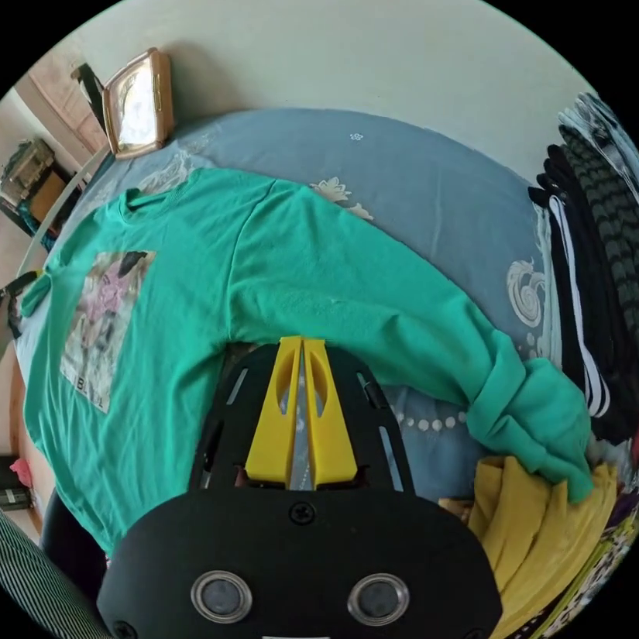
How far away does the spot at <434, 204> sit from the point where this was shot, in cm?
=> 24.7 cm
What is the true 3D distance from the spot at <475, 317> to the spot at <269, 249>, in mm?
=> 229 mm
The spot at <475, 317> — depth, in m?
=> 0.189 m
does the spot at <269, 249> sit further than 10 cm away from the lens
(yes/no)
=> Yes
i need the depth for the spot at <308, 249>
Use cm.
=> 23.0 cm
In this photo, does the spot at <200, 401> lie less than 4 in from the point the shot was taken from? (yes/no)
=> No
